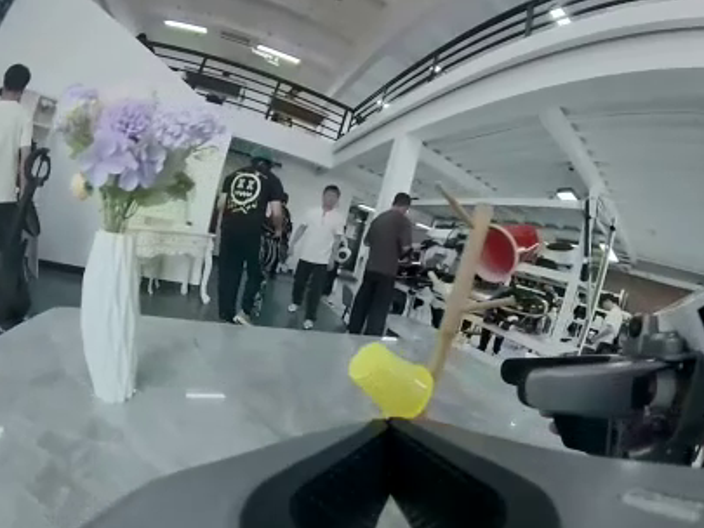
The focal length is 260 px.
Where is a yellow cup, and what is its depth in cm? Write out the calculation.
Location: (400, 386)
Opposite edges: (351, 361), (426, 403)
Apparent span = √((426 - 351)² + (403 - 361)²) = 86 px
Actual span ≈ 9.5 cm
Distance = focal length × actual span / apparent span = 260 × 9.5 / 86 = 28.7 cm
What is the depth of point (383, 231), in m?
2.334
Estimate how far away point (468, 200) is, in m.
2.034
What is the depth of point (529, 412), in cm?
53.3
